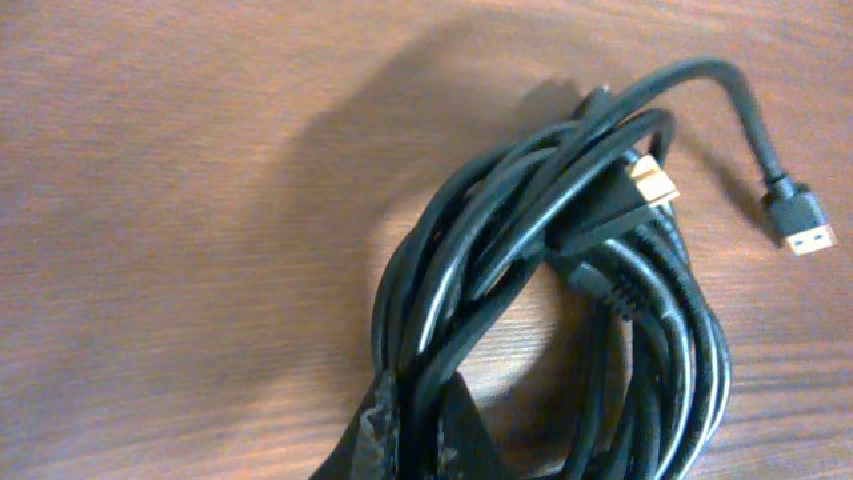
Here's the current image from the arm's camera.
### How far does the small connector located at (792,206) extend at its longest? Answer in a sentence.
The maximum extent of the small connector located at (792,206) is roughly 3.2 centimeters.

